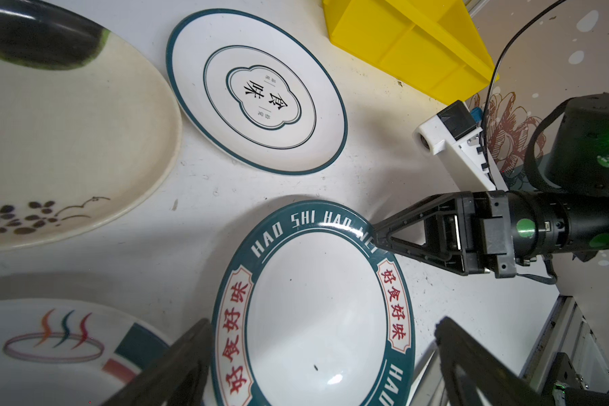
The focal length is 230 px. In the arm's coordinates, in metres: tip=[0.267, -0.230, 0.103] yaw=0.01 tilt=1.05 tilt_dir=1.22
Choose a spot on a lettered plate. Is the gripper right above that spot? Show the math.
Lettered plate: pixel (312, 318)
Spot straight below the gripper: (255, 328)
Error right in the picture ≈ 0.046 m
Error up in the picture ≈ 0.007 m
Picture right, in the arm's axes = (cos(yaw), sin(yaw)) = (cos(0.01), sin(0.01)) = (1.000, 0.010)
Picture up, in the arm's axes = (-sin(yaw), cos(yaw)) = (-0.010, 1.000)
Move = error right * picture right + error up * picture up = 0.046 * (1.000, 0.010) + 0.007 * (-0.010, 1.000) = (0.046, 0.007) m
New position = tip + move = (0.267, -0.230) + (0.046, 0.007) = (0.313, -0.223) m
Distance to move = sqrt(0.046^2 + 0.007^2) = 0.047 m
Lined up (within 0.02 m)? 0.047 >= 0.02, so no
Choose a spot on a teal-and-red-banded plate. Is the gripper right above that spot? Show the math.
Teal-and-red-banded plate: pixel (75, 347)
Spot straight below the gripper: (255, 328)
Error right in the picture ≈ -0.088 m
Error up in the picture ≈ -0.006 m
Picture right, in the arm's axes = (cos(yaw), sin(yaw)) = (cos(0.01), sin(0.01)) = (1.000, 0.010)
Picture up, in the arm's axes = (-sin(yaw), cos(yaw)) = (-0.010, 1.000)
Move = error right * picture right + error up * picture up = -0.088 * (1.000, 0.010) + (-0.006) * (-0.010, 1.000) = (-0.088, -0.007) m
New position = tip + move = (0.267, -0.230) + (-0.088, -0.007) = (0.179, -0.237) m
Distance to move = sqrt((-0.088)^2 + (-0.007)^2) = 0.088 m
Lined up (within 0.02 m)? 0.088 >= 0.02, so no
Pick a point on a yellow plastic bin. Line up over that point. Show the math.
Yellow plastic bin: pixel (418, 38)
Spot straight below the gripper: (255, 328)
Error right in the picture ≈ 0.180 m
Error up in the picture ≈ 0.367 m
Picture right, in the arm's axes = (cos(yaw), sin(yaw)) = (cos(0.01), sin(0.01)) = (1.000, 0.010)
Picture up, in the arm's axes = (-sin(yaw), cos(yaw)) = (-0.010, 1.000)
Move = error right * picture right + error up * picture up = 0.180 * (1.000, 0.010) + 0.367 * (-0.010, 1.000) = (0.176, 0.369) m
New position = tip + move = (0.267, -0.230) + (0.176, 0.369) = (0.443, 0.139) m
Distance to move = sqrt(0.176^2 + 0.369^2) = 0.409 m
Already lined up (within 0.02 m)? 0.409 >= 0.02, so no
